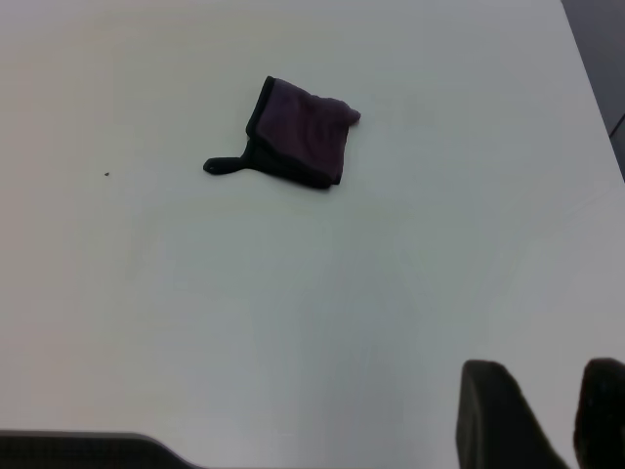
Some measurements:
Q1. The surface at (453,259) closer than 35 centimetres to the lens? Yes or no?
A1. no

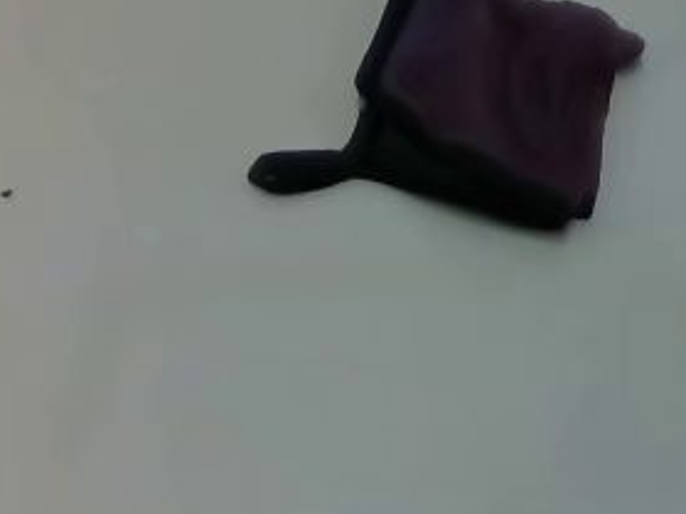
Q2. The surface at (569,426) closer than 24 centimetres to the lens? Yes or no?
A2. no

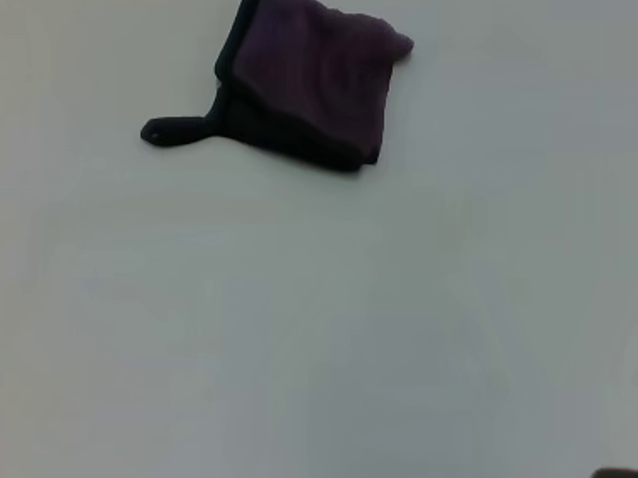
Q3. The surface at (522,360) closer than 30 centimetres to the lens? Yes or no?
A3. no

